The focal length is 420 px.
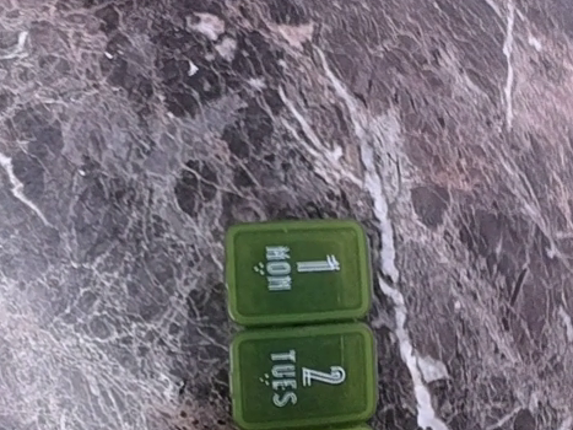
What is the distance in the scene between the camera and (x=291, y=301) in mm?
111

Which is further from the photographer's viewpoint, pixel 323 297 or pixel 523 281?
pixel 523 281

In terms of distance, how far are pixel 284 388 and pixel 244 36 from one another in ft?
0.42

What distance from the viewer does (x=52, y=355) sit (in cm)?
12.0

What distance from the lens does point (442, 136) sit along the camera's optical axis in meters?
0.16

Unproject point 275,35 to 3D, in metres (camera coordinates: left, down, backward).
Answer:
(0.004, -0.072, -0.159)

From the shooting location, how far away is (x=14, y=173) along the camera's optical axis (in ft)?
0.44

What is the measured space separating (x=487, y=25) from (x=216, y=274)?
171 mm

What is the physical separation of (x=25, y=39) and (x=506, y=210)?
0.21m

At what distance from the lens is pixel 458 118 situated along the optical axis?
6.31 inches

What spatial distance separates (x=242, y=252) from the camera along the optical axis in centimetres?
11.3

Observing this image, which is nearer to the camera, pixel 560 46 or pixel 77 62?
pixel 77 62

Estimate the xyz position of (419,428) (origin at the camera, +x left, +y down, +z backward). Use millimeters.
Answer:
(-48, 73, -129)

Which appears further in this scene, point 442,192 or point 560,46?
point 560,46

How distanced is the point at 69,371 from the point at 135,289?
37 millimetres

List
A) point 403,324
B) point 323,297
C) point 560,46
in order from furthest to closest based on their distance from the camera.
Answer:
point 560,46
point 403,324
point 323,297

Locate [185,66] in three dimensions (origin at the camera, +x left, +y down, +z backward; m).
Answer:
(0.038, -0.057, -0.151)

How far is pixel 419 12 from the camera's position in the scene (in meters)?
0.17

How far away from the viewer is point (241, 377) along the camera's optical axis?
0.10 meters

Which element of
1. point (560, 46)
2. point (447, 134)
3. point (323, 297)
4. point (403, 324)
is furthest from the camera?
point (560, 46)

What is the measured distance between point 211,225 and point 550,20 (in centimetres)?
21.1

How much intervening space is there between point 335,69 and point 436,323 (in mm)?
102

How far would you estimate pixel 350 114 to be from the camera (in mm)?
154
